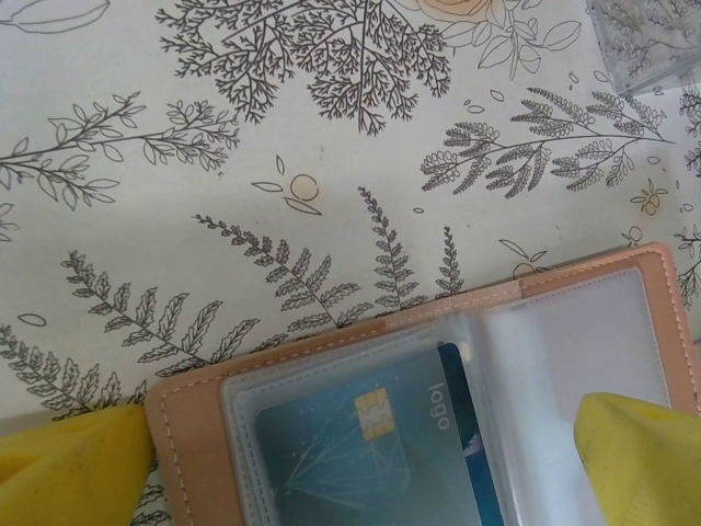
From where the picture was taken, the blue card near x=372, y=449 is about 0.11 metres away.
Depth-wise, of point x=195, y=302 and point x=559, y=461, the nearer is point x=195, y=302.
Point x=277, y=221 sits 0.11 metres from the camera.
